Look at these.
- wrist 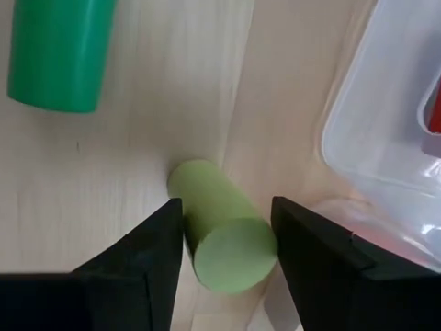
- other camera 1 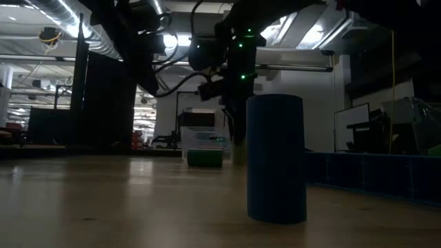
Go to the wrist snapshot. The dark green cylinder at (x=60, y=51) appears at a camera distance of 3.7 inches.
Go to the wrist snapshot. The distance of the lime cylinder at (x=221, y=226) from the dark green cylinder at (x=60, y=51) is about 2.9 inches.
